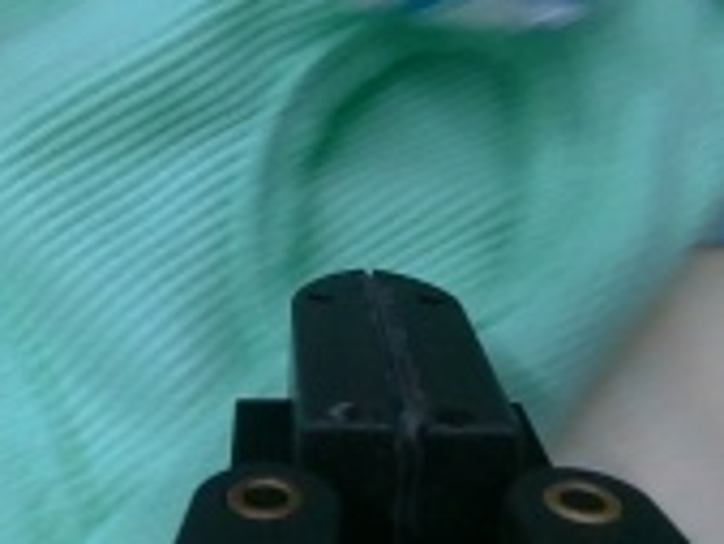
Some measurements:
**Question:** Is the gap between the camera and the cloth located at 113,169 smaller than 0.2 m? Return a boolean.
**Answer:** true

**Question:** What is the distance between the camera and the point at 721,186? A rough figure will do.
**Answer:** roughly 0.15 m

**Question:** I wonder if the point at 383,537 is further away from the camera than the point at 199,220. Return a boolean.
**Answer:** false

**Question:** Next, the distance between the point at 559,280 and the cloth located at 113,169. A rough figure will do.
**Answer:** roughly 0.06 m

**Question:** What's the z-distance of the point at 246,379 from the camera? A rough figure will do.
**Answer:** roughly 0.12 m

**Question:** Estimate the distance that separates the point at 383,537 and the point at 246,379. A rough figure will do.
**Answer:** roughly 0.05 m

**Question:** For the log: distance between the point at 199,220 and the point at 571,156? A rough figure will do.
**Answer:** roughly 0.05 m

